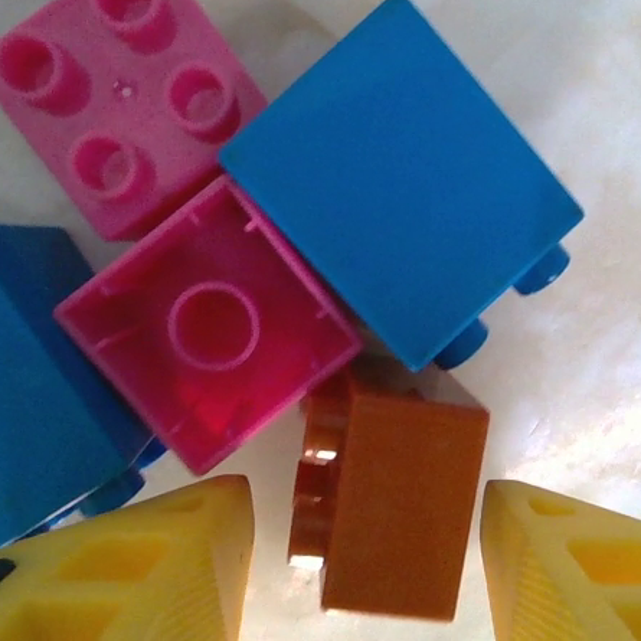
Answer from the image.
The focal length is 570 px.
**Is the blue plastic brick at (386, 162) less than 16 millimeters wide from edge to edge?**
nope

**Seen in the photo, is the brown lego at (389, 467) positioned left or right of the pink square plastic brick at (120, 82)?**
right

**Reply with right or left: which side of the pink square plastic brick at (120, 82) is the blue plastic brick at (386, 162) on in the image?**
right

**Given the pink square plastic brick at (120, 82), is the brown lego at (389, 467) down or up from it in the picture?**
down

**Assuming the brown lego at (389, 467) stays put, should the blue plastic brick at (386, 162) be carried down or up in the picture to reach it?**
down

